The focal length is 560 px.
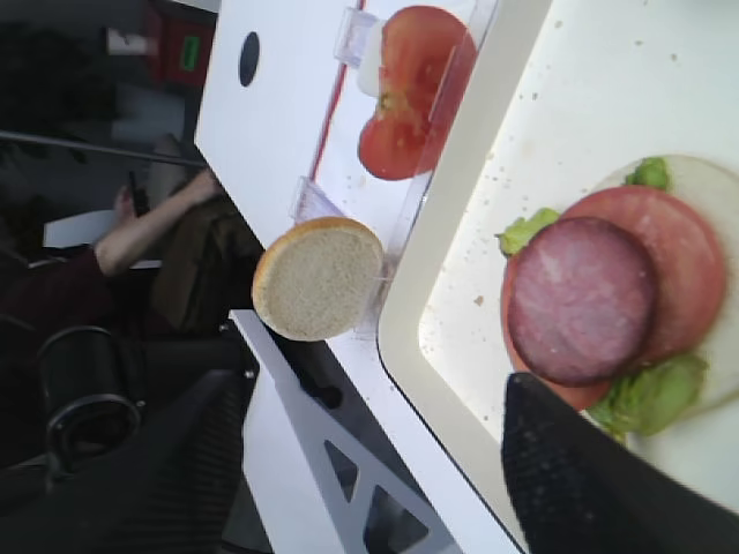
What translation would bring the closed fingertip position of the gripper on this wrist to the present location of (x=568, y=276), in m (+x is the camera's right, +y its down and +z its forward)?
(0.070, -0.027, 0.082)

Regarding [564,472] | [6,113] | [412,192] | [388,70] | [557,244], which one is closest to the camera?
[564,472]

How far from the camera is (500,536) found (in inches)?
11.23

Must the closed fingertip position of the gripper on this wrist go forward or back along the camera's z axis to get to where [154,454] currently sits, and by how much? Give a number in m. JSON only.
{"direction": "back", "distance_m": 0.035}

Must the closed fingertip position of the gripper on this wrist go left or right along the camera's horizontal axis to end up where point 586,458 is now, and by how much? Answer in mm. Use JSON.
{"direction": "right", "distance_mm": 31}

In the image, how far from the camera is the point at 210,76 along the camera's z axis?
2.380 ft

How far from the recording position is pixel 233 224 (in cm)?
142.8

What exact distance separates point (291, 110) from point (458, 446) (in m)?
0.35

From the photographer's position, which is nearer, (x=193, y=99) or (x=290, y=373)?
(x=290, y=373)

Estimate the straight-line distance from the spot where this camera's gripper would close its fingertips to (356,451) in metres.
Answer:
0.40

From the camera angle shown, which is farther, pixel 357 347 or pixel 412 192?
pixel 357 347

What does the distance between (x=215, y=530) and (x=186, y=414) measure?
2.5cm

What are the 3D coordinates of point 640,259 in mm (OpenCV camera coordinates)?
(89, 0, 188)

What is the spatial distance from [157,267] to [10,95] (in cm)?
182.5

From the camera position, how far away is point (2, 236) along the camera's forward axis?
1416mm

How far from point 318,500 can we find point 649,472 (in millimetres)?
438

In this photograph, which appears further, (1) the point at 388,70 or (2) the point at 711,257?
(1) the point at 388,70

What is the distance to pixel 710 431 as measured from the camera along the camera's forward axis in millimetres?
202

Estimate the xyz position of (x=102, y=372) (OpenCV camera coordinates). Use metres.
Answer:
(-0.205, 0.085, 0.430)

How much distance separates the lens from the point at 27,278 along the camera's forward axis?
1.34 m

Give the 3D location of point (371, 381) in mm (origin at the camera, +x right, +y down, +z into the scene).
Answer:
(-1, 84, 388)

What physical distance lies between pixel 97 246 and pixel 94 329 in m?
0.98

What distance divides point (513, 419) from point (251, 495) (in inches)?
18.59

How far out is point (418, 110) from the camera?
30.4 centimetres

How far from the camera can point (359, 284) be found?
1.176 ft

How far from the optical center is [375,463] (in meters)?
0.51

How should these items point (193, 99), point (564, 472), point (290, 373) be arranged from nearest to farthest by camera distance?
1. point (564, 472)
2. point (290, 373)
3. point (193, 99)
